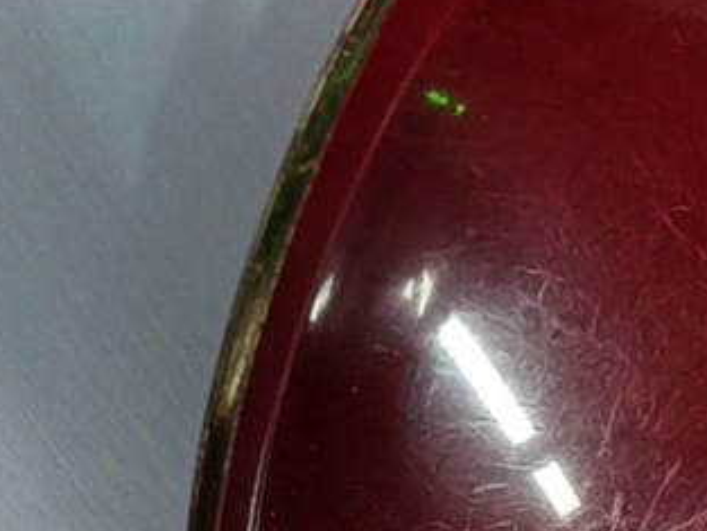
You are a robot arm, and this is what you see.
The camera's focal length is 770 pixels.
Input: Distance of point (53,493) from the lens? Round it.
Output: around 4 inches
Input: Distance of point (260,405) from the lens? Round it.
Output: around 4 inches
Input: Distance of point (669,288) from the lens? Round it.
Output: around 4 inches
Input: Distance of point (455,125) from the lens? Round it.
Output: around 4 inches
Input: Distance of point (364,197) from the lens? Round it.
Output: around 4 inches
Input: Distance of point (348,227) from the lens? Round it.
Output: around 4 inches
